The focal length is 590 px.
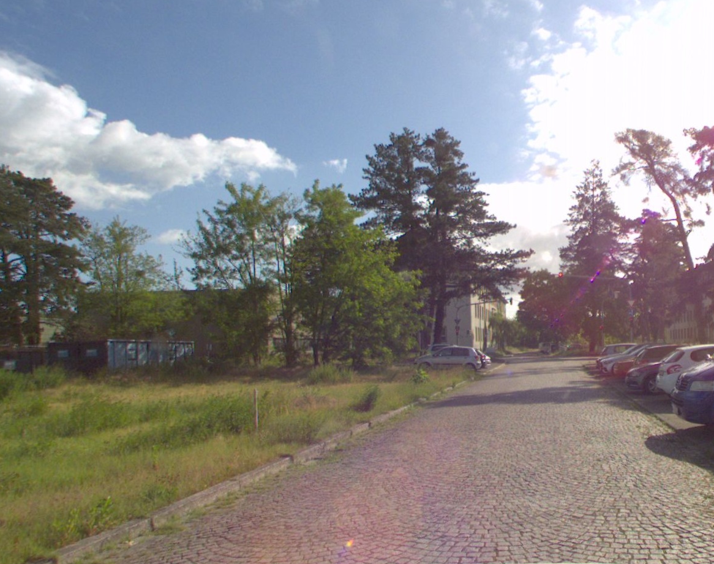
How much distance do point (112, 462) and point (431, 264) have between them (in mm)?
42709

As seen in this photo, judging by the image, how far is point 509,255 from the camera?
52911 mm

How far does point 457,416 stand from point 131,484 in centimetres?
691

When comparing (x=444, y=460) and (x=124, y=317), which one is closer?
(x=444, y=460)

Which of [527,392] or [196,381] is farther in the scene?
[196,381]

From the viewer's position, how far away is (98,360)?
28717 mm

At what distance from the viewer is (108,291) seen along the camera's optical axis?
62.8 m

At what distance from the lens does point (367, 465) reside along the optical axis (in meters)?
8.07

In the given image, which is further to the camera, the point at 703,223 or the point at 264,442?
the point at 703,223

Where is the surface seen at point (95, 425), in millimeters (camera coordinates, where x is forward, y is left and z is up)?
(11994, 4275, -2528)

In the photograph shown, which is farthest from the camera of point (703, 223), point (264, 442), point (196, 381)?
point (703, 223)

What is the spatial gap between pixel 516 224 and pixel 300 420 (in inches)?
1850

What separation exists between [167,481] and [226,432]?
313cm

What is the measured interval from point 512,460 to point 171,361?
27.9m

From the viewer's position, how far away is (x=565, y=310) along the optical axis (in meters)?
72.1

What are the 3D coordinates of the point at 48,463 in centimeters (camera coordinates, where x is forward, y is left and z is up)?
(865, 360, -227)

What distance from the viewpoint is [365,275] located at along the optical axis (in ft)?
111

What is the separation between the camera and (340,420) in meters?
12.1

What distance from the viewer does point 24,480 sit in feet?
25.7

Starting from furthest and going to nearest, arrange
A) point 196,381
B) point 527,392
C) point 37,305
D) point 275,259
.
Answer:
point 37,305, point 275,259, point 196,381, point 527,392

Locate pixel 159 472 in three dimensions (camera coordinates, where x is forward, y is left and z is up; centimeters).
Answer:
(810, 225, -232)

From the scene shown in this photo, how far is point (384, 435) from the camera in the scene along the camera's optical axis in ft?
35.4

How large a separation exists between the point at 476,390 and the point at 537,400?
5.44m
